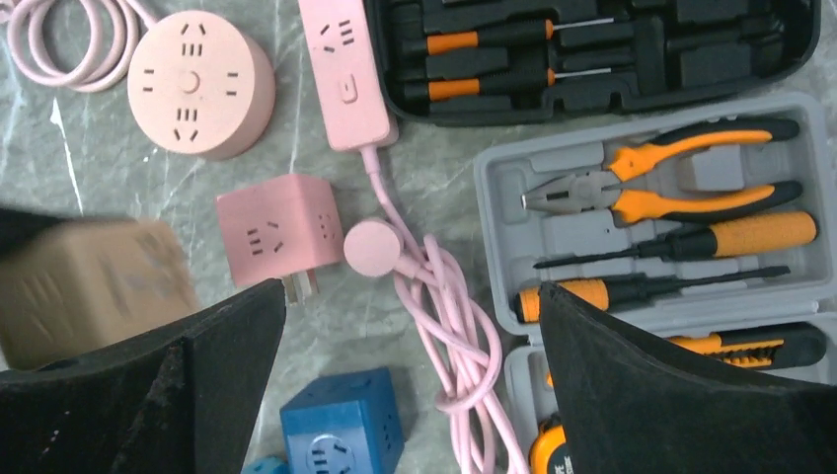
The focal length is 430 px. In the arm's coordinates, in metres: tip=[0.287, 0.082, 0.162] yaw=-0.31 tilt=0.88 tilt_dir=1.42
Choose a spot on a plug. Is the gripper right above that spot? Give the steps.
Plug: at (277, 214)
Spot straight below the gripper: (456, 262)
Gap right in the picture ≈ -0.103 m
Gap up in the picture ≈ 0.030 m
Picture right, in the arm's axes = (cos(yaw), sin(yaw)) = (cos(-0.31), sin(-0.31)) = (0.952, -0.305)
Picture up, in the arm's axes = (-sin(yaw), cos(yaw)) = (0.305, 0.952)
Move = gap right × picture right + gap up × picture up = -0.103 × (0.952, -0.305) + 0.030 × (0.305, 0.952) = (-0.089, 0.060) m
Target = tip + move = (0.287, 0.082) + (-0.089, 0.060) = (0.198, 0.142) m
Distance to move = √((-0.089)² + 0.060²) = 0.107 m
Lined up (within 0.02 m)? 0.107 ≥ 0.02, so no
